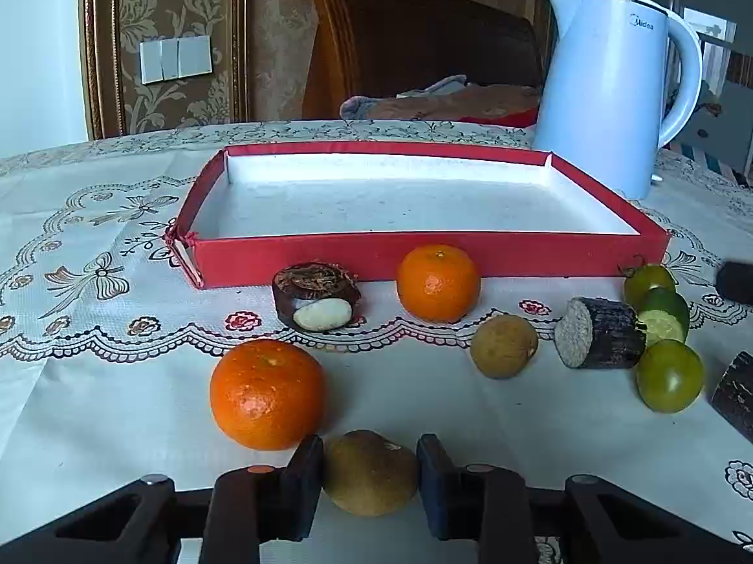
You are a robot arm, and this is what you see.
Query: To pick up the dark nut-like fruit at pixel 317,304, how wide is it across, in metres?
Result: 0.040 m
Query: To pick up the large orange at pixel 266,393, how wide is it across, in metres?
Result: 0.042 m
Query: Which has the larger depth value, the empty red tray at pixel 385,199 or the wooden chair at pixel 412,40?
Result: The wooden chair
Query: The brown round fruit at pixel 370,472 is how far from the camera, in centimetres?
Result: 13.3 cm
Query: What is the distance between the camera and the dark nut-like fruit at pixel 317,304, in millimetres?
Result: 222 mm
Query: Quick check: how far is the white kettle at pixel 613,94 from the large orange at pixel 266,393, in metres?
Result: 0.468 m
